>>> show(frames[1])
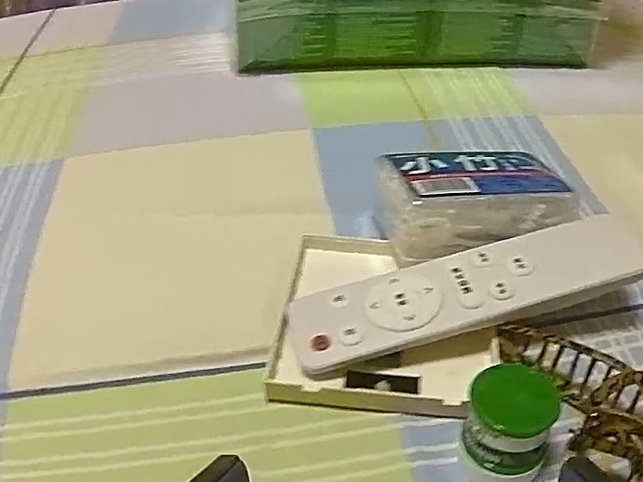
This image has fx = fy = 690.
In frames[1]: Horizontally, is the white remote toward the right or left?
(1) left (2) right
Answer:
2
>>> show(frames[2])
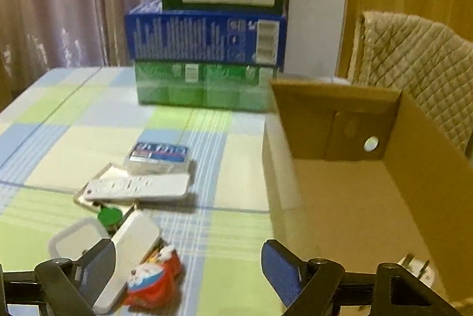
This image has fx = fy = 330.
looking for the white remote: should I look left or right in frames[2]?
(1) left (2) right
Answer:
1
